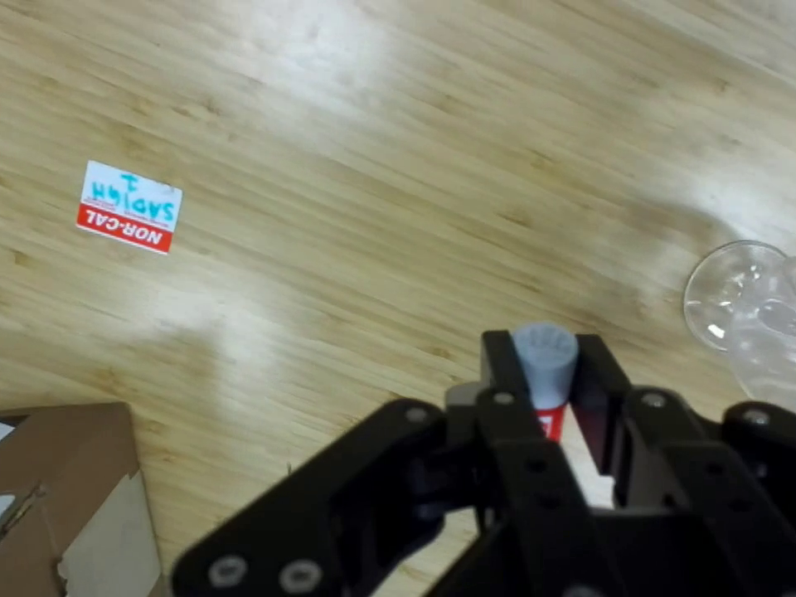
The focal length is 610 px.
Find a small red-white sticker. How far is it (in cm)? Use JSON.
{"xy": [128, 208], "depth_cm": 32.9}
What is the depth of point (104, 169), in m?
0.322
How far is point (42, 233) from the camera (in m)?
0.331
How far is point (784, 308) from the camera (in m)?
0.353
